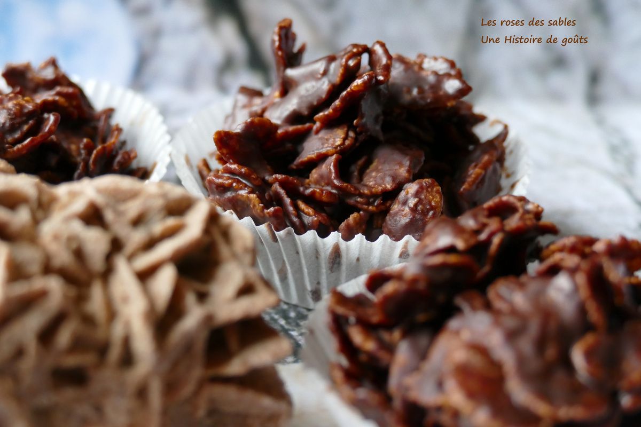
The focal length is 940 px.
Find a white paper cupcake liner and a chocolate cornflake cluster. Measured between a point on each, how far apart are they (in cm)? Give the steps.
White paper cupcake liner: at (307, 249), depth ≈ 17.2 cm
Chocolate cornflake cluster: at (352, 144), depth ≈ 17.3 cm
Gap in the image plane ≈ 2.1 cm
Depth gap = 17.3 − 17.2 = 0.1 cm
Total distance = √(gap in the image plane² + depth gap²) = √(2.1² + 0.1²) = 2.1 cm
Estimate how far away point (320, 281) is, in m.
0.18
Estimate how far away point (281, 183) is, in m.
0.17
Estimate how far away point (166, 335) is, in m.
0.12
